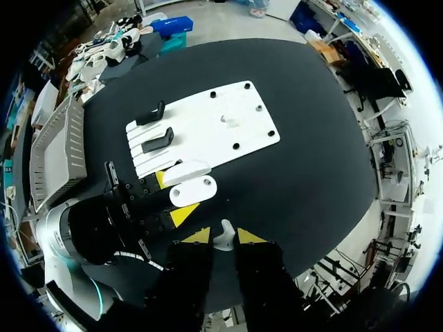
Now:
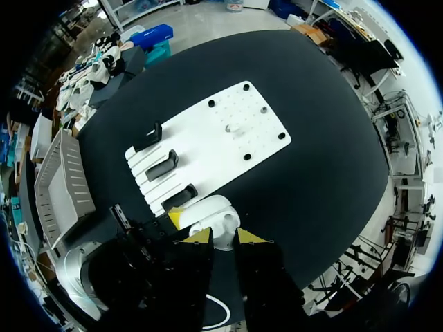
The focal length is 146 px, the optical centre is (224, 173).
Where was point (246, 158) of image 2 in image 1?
[234, 146]
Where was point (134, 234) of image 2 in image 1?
[120, 190]
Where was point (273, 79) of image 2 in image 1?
[273, 83]
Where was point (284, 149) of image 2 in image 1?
[272, 146]
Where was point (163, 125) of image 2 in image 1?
[166, 106]
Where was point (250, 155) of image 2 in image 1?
[239, 145]
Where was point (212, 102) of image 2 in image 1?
[213, 93]
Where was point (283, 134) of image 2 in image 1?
[273, 132]
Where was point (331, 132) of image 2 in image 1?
[321, 140]
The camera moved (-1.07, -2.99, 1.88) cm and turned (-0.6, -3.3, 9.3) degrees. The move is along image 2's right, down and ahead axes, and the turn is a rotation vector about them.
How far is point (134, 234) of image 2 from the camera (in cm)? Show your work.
Match in image 1: (120, 190)
Lens distortion: too large to triangulate
Depth by eye: about 12.6 cm
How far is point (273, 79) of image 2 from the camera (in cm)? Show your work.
Match in image 1: (273, 83)
Lens distortion: too large to triangulate
Depth by eye: about 27.1 cm
